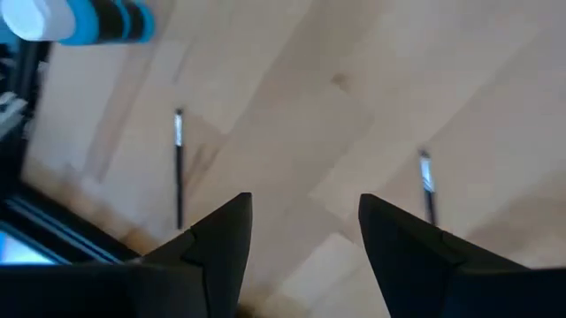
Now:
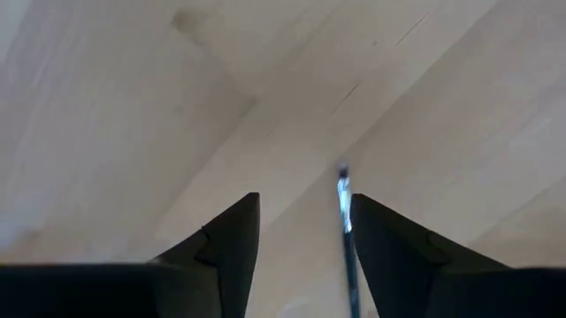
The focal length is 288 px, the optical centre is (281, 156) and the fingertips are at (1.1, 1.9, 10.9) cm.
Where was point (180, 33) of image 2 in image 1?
[339, 87]
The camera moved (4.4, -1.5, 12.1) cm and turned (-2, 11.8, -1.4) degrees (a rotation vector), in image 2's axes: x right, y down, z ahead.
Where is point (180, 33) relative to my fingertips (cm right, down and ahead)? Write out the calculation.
In image 1: (339, 87)
Lens distortion: small
Corrected for the turn = (339, 87) rotated by (2, -11.8, 1.4) degrees = (281, 78)
Disparity in x = 281 − 180 = 101 px
Pixels from centre = 281 − 281 = 0 px
Depth = (focal length × move right − pixels from centre × move ahead) / disparity = (288 × 4.4 − 0 × 12.1) / 101 = (1267.2 − 0) / 101 = 1267.2 / 101 = 12.5 cm
Right of the camera = (x − centre x) × depth / focal length = (180 − 281) × 12.5 / 288 = -4.4 cm
Down from the camera = (y − centre y) × depth / focal length = (33 − 156) × 12.5 / 288 = -5.3 cm
Offset = (right, down, depth) − fingertips = (-4.4, -5.3, 12.5) − (1.1, 1.9, 10.9) = (-5.5, -7.2, 1.6) cm
If I closed now, would that point be between the fingertips? no
